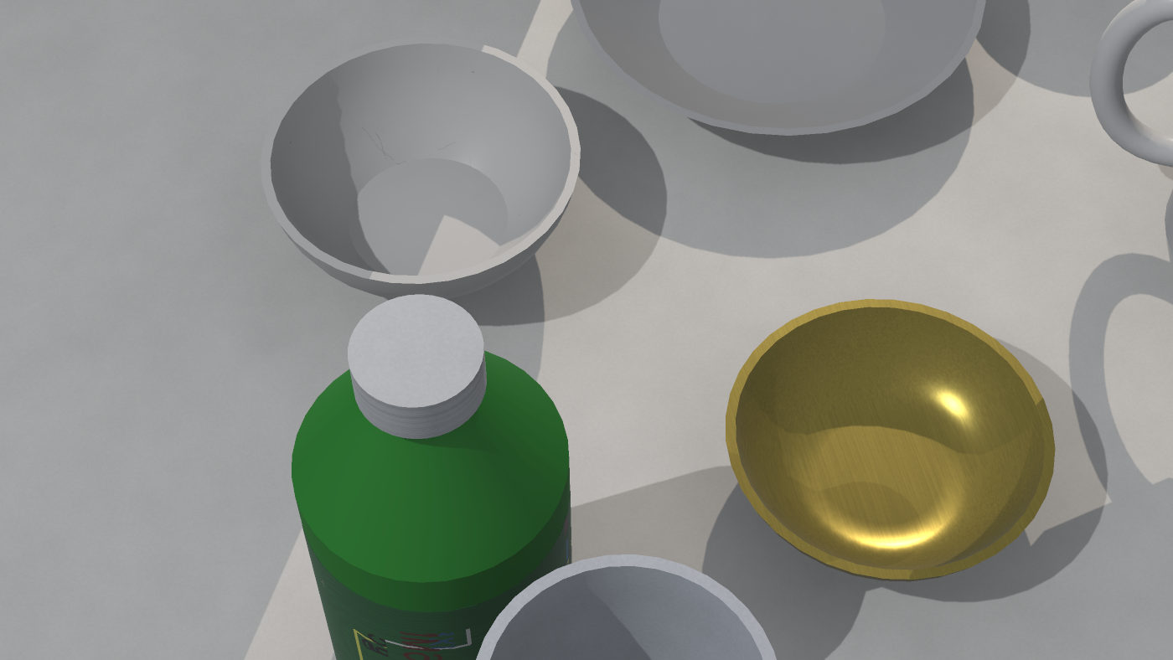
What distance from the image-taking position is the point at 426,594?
45.3 centimetres

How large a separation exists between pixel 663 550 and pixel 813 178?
14.9 cm

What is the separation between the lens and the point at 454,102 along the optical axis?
647mm

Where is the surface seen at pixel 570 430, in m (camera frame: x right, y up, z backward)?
(-0.005, -0.031, -0.595)

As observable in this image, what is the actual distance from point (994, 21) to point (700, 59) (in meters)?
0.107

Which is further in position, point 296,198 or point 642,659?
point 296,198

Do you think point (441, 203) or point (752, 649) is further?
point (441, 203)

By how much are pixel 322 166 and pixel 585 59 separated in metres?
0.105

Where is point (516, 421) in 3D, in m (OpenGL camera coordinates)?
(-0.016, -0.021, -0.452)

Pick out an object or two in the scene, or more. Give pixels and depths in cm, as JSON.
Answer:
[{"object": "bottle", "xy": [428, 486], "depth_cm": 43.9}]

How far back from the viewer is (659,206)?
2.115ft

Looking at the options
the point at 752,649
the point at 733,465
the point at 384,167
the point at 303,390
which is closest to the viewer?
the point at 752,649

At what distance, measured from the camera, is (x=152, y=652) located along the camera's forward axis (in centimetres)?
55.4

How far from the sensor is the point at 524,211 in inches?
24.91

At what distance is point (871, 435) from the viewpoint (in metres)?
0.589

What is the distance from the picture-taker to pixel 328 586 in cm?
47.7

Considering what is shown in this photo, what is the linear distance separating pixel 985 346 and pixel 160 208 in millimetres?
271

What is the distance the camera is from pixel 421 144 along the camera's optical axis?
65.1cm
